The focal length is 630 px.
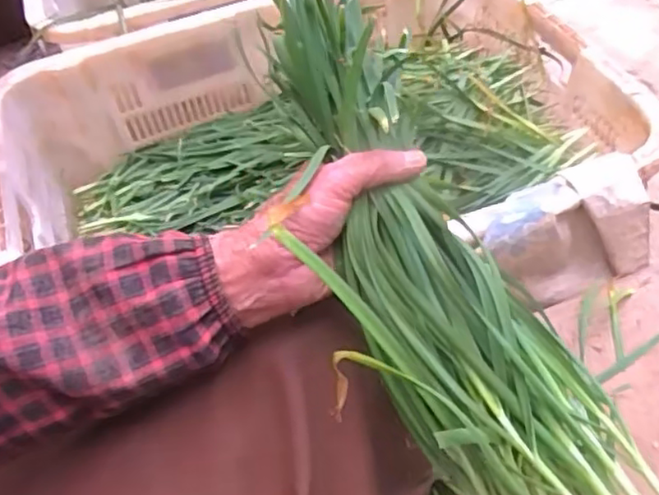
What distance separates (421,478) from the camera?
0.625 m

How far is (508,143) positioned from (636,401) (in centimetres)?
34.3

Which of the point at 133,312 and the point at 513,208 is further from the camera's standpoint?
the point at 513,208

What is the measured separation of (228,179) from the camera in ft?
2.706

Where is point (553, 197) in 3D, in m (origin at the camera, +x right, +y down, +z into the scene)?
(0.213, -0.047, 0.590)

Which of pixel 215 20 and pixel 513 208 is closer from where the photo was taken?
pixel 513 208

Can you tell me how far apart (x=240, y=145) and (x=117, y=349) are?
0.505m

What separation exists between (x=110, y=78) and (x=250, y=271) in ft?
1.797

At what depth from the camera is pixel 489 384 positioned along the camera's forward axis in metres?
0.353

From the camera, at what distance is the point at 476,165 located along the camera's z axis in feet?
2.478

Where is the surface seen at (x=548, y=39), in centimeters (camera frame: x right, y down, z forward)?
(27.7, -26.4, 78.3)

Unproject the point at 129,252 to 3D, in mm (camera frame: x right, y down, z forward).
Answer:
(-116, 2, 379)

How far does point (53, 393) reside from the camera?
38.5cm

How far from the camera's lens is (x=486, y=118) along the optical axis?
0.768 m

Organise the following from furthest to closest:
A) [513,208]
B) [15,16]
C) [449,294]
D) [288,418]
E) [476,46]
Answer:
[15,16], [476,46], [513,208], [288,418], [449,294]

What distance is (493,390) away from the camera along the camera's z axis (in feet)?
1.158

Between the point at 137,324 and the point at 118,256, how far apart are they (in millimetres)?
41

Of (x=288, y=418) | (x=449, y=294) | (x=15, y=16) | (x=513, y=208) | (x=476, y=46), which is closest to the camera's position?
(x=449, y=294)

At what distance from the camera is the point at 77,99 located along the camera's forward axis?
831mm

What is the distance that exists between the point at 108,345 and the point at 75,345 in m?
0.018

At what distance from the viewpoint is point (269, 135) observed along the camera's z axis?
846 millimetres

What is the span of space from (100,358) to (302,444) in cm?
14.2
